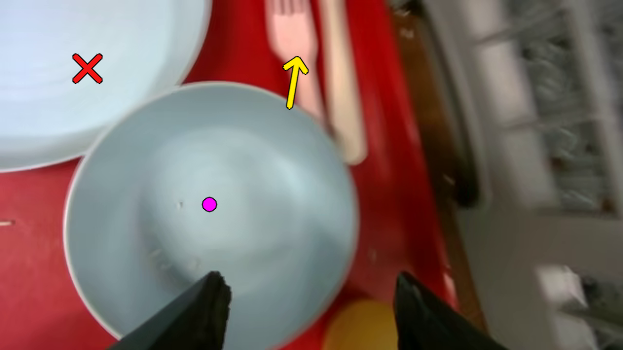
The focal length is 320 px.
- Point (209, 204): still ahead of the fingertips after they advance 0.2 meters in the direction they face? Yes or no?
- no
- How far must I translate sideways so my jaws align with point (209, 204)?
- left by 0.056 meters
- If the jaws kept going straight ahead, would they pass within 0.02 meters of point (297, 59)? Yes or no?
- no
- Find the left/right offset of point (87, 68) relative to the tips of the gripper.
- left by 0.111 meters
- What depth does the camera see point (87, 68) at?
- roughly 0.156 meters
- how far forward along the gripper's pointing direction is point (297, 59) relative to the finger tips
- roughly 0.129 meters
